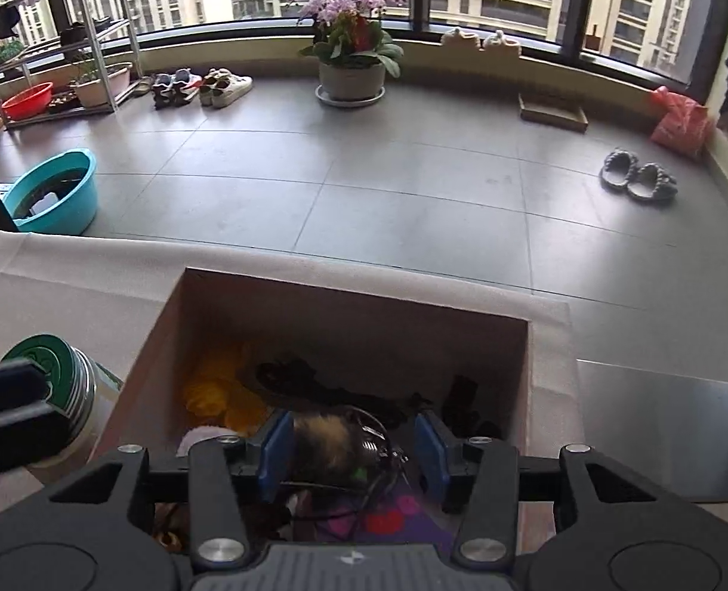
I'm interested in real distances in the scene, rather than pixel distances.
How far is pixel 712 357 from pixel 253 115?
1772mm

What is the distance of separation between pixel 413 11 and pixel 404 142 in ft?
2.475

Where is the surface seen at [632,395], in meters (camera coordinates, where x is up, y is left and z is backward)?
(-0.215, -0.600, -0.846)

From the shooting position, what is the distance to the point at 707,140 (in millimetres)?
1472

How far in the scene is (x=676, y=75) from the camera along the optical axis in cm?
154.9

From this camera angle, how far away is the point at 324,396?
28.5cm

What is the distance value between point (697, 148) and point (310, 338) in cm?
205.9

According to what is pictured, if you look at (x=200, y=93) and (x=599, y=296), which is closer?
(x=599, y=296)

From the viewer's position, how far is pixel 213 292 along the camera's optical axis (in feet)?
0.869

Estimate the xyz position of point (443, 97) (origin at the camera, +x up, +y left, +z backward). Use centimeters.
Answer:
(82.9, -33.2, -171.7)

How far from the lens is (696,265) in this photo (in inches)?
43.74

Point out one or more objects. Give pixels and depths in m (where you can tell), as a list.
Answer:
- open cardboard box (346, 305): 0.252 m
- green-lidded jar (55, 382)
- brown furry keychain toy (328, 439)
- yellow plush (215, 388): 0.273 m

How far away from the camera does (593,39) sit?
1.562 m

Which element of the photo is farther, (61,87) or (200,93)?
(61,87)

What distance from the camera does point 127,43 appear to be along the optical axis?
187.4 centimetres

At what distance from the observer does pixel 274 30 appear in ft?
5.876

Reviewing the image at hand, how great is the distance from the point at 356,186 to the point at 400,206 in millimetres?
156
